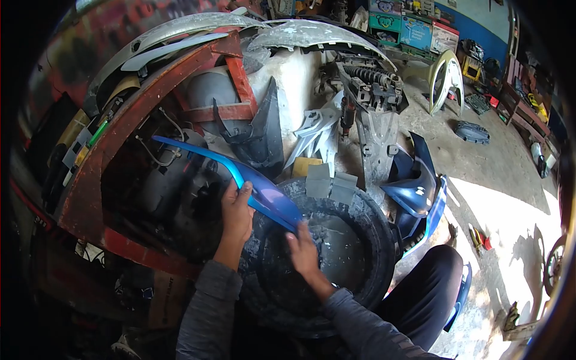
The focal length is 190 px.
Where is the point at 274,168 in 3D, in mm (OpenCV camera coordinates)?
(-81, -83, 888)

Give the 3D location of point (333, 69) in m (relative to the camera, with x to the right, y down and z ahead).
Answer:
(0.277, -0.765, 1.022)

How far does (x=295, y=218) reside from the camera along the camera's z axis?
0.512 meters

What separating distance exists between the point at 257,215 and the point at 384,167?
1.694ft

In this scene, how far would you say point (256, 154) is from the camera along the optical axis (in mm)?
837

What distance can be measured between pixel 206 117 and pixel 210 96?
11.6cm

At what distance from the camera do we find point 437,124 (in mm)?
916

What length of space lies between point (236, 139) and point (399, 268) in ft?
2.772

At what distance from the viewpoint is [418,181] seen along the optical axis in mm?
609

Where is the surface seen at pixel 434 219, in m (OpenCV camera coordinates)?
(0.594, 0.140, 0.588)

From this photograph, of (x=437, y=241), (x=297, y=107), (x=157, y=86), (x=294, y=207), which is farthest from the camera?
(x=297, y=107)

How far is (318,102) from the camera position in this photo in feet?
3.722

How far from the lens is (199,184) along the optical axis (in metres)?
0.914

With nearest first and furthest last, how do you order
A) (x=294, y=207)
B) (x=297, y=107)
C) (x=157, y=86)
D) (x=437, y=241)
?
(x=157, y=86) → (x=294, y=207) → (x=437, y=241) → (x=297, y=107)

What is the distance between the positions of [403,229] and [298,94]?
790 mm

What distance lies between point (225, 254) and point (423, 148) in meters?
1.035

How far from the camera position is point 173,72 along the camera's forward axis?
339 millimetres

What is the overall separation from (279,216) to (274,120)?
1.513 ft

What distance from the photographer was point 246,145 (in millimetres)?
808

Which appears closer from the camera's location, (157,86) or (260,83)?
(157,86)

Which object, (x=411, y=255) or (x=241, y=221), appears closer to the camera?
(x=241, y=221)

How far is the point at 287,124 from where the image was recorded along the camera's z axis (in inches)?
36.31

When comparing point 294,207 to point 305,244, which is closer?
point 305,244
